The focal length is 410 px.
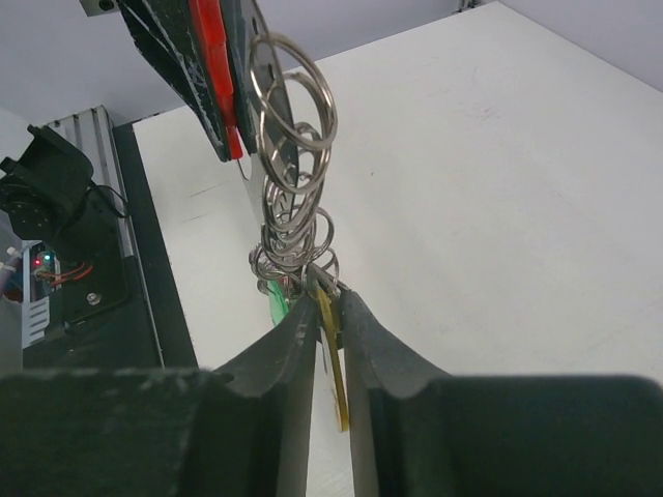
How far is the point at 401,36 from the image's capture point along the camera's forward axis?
71.4cm

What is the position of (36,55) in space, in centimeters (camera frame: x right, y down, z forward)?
(-42.6, -28.5, 57.6)

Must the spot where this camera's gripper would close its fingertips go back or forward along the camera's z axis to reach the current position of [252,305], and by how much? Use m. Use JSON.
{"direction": "forward", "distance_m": 0.274}

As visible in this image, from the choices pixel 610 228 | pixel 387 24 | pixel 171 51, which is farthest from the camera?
pixel 387 24

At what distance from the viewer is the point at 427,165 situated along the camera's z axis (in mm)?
519

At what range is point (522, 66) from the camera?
0.628 meters

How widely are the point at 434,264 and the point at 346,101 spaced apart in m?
0.316

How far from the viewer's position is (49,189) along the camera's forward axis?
0.368 m

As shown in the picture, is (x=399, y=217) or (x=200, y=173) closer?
(x=399, y=217)

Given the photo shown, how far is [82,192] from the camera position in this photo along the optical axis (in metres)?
0.402

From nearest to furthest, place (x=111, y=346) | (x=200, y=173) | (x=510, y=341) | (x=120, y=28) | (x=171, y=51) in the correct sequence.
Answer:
(x=171, y=51)
(x=510, y=341)
(x=111, y=346)
(x=200, y=173)
(x=120, y=28)

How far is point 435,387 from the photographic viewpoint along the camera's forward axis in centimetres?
3.3

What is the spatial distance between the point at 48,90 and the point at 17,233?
0.348 m

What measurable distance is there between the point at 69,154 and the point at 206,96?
31.9cm

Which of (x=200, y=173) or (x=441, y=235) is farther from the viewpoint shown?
(x=200, y=173)

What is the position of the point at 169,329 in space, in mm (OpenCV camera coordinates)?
(-169, 79, 417)

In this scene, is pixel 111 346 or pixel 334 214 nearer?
pixel 111 346

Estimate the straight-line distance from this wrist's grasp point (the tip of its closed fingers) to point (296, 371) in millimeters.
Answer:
71

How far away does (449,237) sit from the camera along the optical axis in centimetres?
45.0

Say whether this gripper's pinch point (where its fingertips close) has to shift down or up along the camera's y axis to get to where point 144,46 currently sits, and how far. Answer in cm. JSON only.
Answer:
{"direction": "up", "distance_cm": 11.0}

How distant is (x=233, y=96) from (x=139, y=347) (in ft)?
1.065

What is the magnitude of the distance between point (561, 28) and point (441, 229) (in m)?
0.472

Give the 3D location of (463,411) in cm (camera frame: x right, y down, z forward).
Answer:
(1.0, 1.2, 3.2)

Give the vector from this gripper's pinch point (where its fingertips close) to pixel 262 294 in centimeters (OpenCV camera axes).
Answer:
(-7.3, 2.6, 28.0)

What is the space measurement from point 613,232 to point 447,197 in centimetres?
18.1

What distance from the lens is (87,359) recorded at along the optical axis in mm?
396

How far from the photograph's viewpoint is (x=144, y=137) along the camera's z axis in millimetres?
607
